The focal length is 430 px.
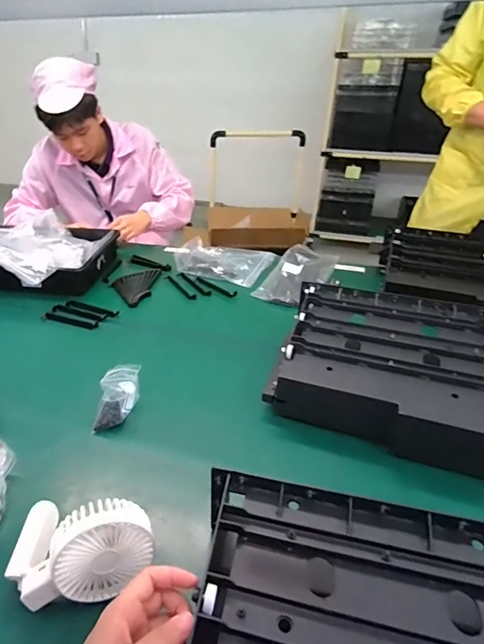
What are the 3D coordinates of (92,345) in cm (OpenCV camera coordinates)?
(-32.1, 4.8, 88.6)

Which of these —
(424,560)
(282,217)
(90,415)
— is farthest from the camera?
(282,217)

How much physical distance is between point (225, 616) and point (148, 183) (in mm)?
1522

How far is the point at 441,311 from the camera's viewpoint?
85.1cm

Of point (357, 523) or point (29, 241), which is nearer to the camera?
point (357, 523)

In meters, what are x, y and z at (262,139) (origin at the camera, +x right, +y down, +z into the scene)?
(0.107, -1.106, 2.610)

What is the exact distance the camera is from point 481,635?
0.384 m

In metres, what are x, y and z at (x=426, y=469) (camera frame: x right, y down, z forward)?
(0.261, 0.213, 0.662)

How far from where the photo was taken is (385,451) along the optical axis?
0.682m

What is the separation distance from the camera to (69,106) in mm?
1268

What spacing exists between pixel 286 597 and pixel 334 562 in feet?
0.189

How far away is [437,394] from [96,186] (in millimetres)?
1418

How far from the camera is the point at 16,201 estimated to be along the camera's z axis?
155.5 centimetres

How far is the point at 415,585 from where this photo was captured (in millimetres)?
408

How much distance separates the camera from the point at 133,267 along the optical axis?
4.210 feet

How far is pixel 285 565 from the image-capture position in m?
0.412

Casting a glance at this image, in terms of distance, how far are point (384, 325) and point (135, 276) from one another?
0.667m

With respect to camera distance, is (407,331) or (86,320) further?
(86,320)

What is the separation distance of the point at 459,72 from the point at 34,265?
1344 millimetres

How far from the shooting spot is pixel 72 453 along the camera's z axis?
2.064ft

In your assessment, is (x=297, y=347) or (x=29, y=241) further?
(x=29, y=241)

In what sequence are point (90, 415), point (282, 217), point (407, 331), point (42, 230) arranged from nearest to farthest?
point (90, 415) < point (407, 331) < point (42, 230) < point (282, 217)

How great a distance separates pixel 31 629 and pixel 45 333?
23.74 inches
